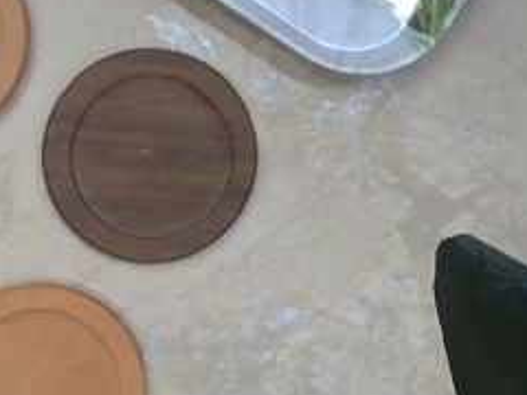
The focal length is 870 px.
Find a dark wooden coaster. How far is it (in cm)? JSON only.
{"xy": [150, 137], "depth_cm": 36.4}
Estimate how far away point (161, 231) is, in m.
0.365
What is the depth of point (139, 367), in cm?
36.4
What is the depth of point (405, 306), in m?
0.381
